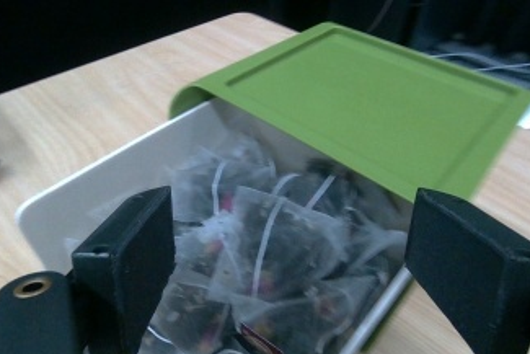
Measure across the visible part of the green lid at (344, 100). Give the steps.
Physical size: about 13.7 cm
Endpoints: (237, 62), (495, 154)
Size in the image = sqrt((495 - 237)^2 + (154 - 62)^2) = 274 px
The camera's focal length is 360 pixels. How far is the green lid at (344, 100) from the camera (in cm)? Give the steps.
Depth = focal length * physical size / size in the image = 360 * 13.7 / 274 = 18.0 cm
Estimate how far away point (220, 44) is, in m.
0.511
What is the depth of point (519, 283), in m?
0.065
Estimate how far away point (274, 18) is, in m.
1.430
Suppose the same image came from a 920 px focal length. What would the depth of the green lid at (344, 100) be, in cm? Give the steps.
Depth = focal length * physical size / size in the image = 920 * 13.7 / 274 = 46.0 cm
